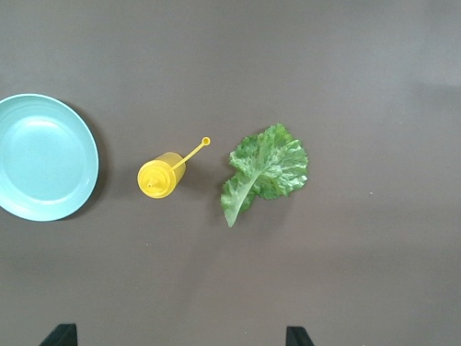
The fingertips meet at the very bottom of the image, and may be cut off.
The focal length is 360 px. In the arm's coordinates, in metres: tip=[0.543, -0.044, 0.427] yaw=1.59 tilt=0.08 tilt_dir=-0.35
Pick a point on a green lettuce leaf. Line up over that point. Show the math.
Green lettuce leaf: pixel (270, 159)
Going straight down, the gripper lands at: (206, 191)
Offset right in the picture ≈ 0.102 m
Offset up in the picture ≈ 0.052 m
Picture right, in the arm's axes = (cos(yaw), sin(yaw)) = (cos(1.59), sin(1.59)) = (-0.019, 1.000)
Picture up, in the arm's axes = (-sin(yaw), cos(yaw)) = (-1.000, -0.019)
Move = offset right * picture right + offset up * picture up = 0.102 * (-0.019, 1.000) + 0.052 * (-1.000, -0.019) = (-0.054, 0.101) m
New position = tip + move = (0.543, -0.044) + (-0.054, 0.101) = (0.489, 0.057) m
Length of the move = sqrt((-0.054)^2 + 0.101^2) = 0.115 m
Already lined up (within 0.02 m)? 0.115 >= 0.02, so no
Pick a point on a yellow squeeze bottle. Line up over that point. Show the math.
Yellow squeeze bottle: pixel (160, 176)
Going straight down, the gripper lands at: (206, 191)
Offset right in the picture ≈ -0.051 m
Offset up in the picture ≈ 0.043 m
Picture right, in the arm's axes = (cos(yaw), sin(yaw)) = (cos(1.59), sin(1.59)) = (-0.019, 1.000)
Picture up, in the arm's axes = (-sin(yaw), cos(yaw)) = (-1.000, -0.019)
Move = offset right * picture right + offset up * picture up = -0.051 * (-0.019, 1.000) + 0.043 * (-1.000, -0.019) = (-0.042, -0.052) m
New position = tip + move = (0.543, -0.044) + (-0.042, -0.052) = (0.501, -0.096) m
Length of the move = sqrt((-0.042)^2 + (-0.052)^2) = 0.067 m
Already lined up (within 0.02 m)? 0.067 >= 0.02, so no
